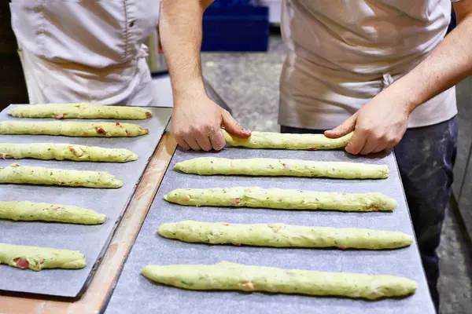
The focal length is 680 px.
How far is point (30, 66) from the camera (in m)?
1.240
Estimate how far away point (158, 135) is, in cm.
108.6
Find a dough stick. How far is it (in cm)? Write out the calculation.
Pixel: (280, 280)
Edges: (143, 273), (414, 287)
Span in pixels = √((414 − 143)² + (287 − 273)²) = 271 px
Real span ≈ 33.0 cm
Depth = focal length × real span ÷ span in pixels = 680 × 33.0 ÷ 271 = 82.8 cm
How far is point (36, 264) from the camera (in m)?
0.853
